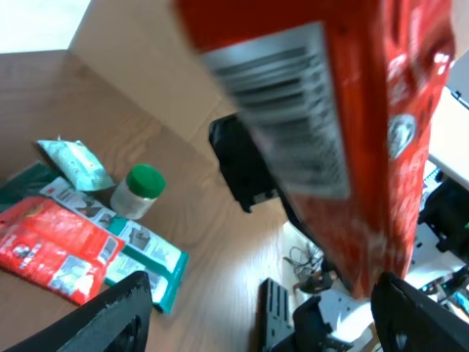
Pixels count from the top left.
you're the gripper. is the red snack packet at pixel (38, 241) less than 20 centimetres from your fingertips? (Y/N) Answer: N
